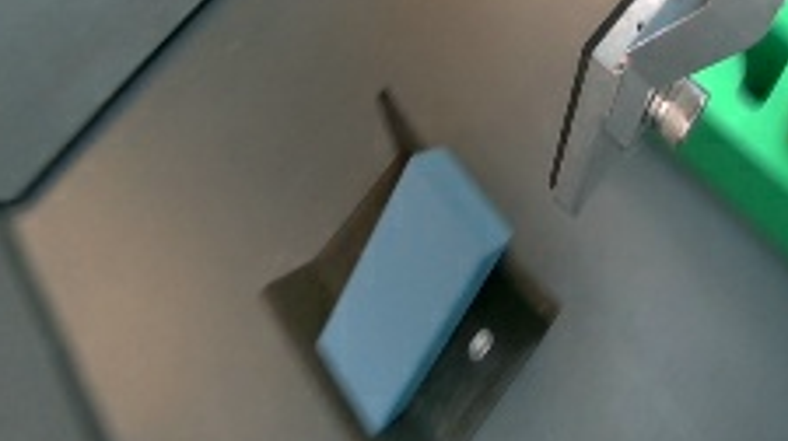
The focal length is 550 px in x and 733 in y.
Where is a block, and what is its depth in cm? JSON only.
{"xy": [439, 239], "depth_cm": 24.8}
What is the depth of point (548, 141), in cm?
34.3
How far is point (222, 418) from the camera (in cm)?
32.0
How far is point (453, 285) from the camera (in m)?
0.246
